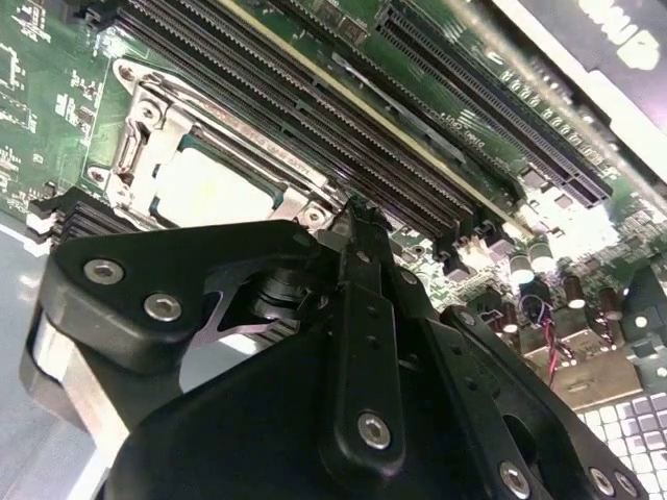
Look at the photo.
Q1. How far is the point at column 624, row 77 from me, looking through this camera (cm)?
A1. 5.1

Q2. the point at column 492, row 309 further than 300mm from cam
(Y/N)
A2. N

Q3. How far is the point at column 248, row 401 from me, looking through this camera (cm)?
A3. 6.5

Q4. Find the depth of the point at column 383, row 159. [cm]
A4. 14.2

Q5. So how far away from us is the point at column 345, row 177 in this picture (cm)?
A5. 15.2

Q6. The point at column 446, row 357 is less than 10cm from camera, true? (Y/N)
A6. Y

